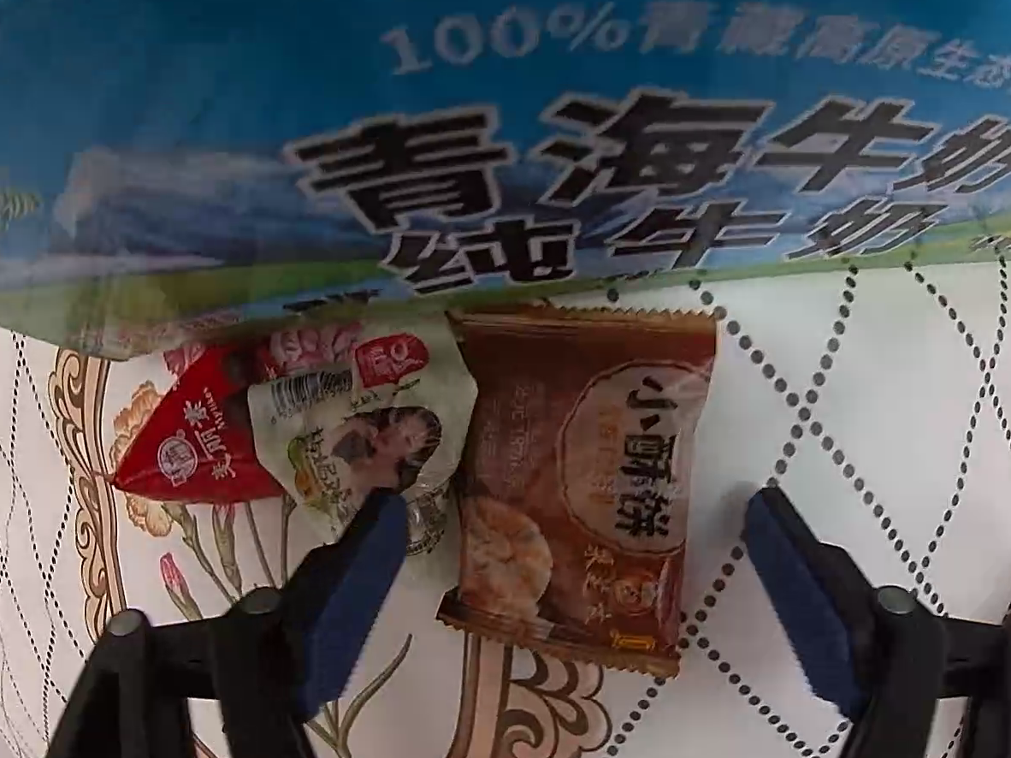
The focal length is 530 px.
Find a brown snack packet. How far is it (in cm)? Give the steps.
Position in the image: (577, 458)
Opposite edges: (458, 483), (687, 495)
Size in pixels = √((687 − 458)² + (495 − 483)²) = 229 px
Actual size ≈ 5.4 cm
Depth = focal length × actual size ÷ size in pixels = 530 × 5.4 ÷ 229 = 12.5 cm
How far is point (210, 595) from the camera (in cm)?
12.3
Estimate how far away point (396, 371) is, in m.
0.120
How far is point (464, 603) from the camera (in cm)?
11.9
